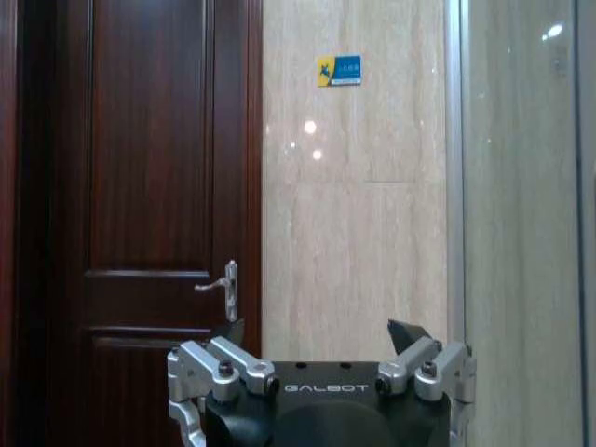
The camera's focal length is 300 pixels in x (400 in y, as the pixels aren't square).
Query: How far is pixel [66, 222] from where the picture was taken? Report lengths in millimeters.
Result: About 1024 millimeters
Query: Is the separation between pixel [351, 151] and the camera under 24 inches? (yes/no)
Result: No
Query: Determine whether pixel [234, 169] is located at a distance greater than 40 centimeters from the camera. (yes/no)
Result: Yes
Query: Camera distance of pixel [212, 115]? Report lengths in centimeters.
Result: About 100.3 centimeters
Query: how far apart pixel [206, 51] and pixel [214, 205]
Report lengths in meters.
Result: About 0.395 meters
